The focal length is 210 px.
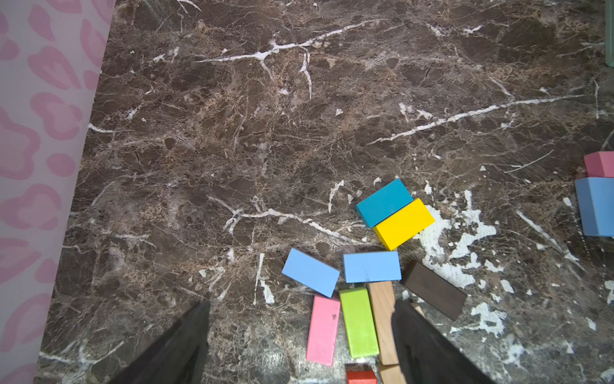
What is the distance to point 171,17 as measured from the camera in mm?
348

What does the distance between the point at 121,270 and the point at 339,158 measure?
12.18 inches

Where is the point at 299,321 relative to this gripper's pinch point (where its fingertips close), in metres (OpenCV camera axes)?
(-0.001, 0.090, 0.151)

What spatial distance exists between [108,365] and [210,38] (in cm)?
43.1

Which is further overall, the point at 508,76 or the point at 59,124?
the point at 59,124

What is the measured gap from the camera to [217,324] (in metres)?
0.252

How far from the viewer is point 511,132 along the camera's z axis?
271mm

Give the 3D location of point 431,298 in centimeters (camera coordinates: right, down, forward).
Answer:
(14.0, 10.7, 22.8)

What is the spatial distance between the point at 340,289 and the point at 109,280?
0.945ft

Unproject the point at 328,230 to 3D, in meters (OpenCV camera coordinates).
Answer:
(0.034, 0.045, 0.264)

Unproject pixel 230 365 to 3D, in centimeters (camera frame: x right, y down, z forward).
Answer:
(-7.9, 18.5, 24.3)

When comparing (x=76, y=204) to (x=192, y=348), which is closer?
(x=192, y=348)

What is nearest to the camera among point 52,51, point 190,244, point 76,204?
point 190,244

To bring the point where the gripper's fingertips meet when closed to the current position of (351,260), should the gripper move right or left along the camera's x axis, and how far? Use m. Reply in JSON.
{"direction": "right", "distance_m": 0.058}

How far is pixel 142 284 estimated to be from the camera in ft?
0.878

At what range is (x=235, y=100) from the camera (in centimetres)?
30.9

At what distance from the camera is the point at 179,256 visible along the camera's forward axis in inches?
10.68

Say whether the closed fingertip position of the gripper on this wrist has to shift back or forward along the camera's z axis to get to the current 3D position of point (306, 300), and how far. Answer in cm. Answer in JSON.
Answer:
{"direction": "forward", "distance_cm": 15.5}

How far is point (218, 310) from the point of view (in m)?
0.255

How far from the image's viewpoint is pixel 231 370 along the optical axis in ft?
0.793

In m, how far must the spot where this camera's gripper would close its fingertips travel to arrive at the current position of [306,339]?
0.181

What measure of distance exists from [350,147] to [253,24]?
9.44 inches

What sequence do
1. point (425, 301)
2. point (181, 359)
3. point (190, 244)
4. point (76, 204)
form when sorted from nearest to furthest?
1. point (181, 359)
2. point (425, 301)
3. point (190, 244)
4. point (76, 204)

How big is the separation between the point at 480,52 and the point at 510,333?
33.0 centimetres

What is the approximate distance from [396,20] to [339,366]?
43.3 centimetres

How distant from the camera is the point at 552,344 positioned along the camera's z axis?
0.225 metres

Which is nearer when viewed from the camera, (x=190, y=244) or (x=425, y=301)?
(x=425, y=301)
